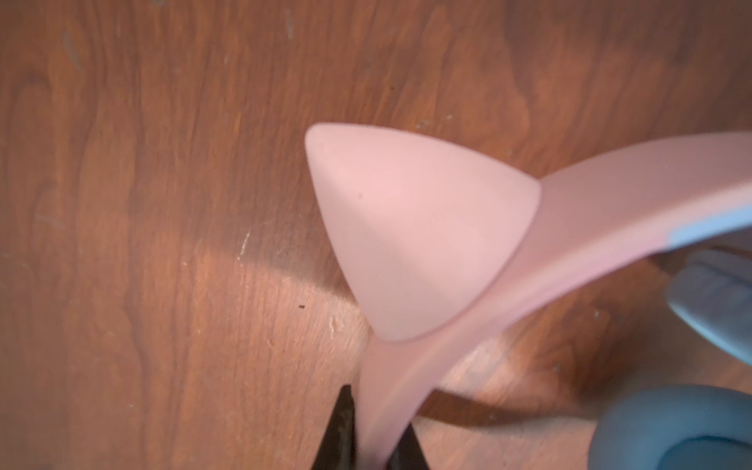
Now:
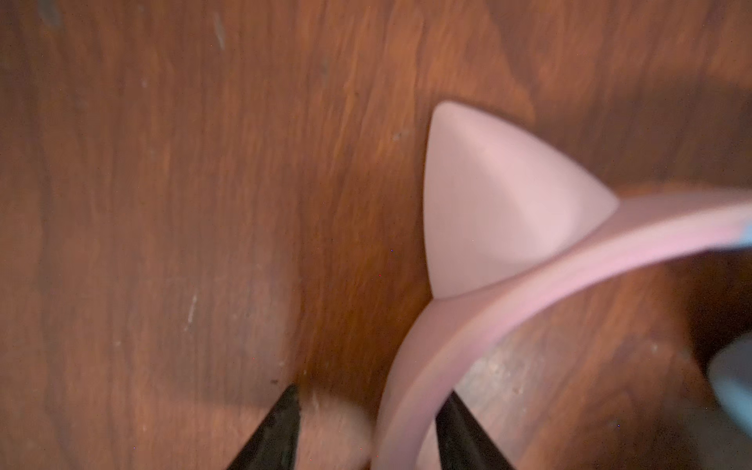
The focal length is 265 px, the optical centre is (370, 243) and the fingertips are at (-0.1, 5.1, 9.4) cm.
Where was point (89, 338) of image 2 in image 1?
[163, 257]
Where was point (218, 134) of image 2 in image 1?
[280, 107]
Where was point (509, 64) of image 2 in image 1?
[514, 77]
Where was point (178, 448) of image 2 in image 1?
[223, 350]
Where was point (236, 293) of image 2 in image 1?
[280, 235]
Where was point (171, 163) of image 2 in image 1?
[240, 126]
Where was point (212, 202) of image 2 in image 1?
[269, 161]
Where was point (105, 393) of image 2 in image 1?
[172, 301]
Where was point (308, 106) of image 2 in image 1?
[352, 93]
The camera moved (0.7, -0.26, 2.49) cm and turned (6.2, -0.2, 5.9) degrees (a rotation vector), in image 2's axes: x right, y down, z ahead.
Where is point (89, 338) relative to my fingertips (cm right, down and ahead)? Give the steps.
Same point in image 1: (163, 257)
Lens distortion: small
With the camera's turn undone = (163, 257) rotated by (-6.2, 0.2, -5.9) degrees = (165, 307)
Disparity in x = 165 - 89 = 76 px
Pixels from centre = 165 - 370 = -205 px
Depth = (focal length · move right - pixels from centre · move ahead) / disparity = (265 · 0.7 - (-205) · 2.49) / 76 = (185.5 - (-510.45)) / 76 = 695.95 / 76 = 9.2 cm
Right of the camera ≈ -9.7 cm
Down from the camera ≈ 3.0 cm
From the fingertips = (right, down, depth) - fingertips = (-9.7, 3.0, 9.2) - (-0.1, 5.1, 9.4) = (-9.6, -2.1, -0.2) cm
If I closed now, would that point be between the fingertips? no
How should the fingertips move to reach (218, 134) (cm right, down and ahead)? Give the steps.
Same point in image 1: (280, 107)
Lens distortion: small
With the camera's turn undone = (280, 107) rotated by (-6.2, 0.2, -5.9) degrees = (274, 151)
Disparity in x = 274 - 218 = 56 px
Pixels from centre = 274 - 370 = -96 px
Depth = (focal length · move right - pixels from centre · move ahead) / disparity = (265 · 0.7 - (-96) · 2.49) / 56 = (185.5 - (-239.04)) / 56 = 424.54 / 56 = 7.6 cm
Right of the camera ≈ -4.3 cm
Down from the camera ≈ -2.9 cm
From the fingertips = (right, down, depth) - fingertips = (-4.3, -2.9, 7.6) - (-0.1, 5.1, 9.4) = (-4.2, -8.0, -1.8) cm
If I closed now, would that point be between the fingertips? no
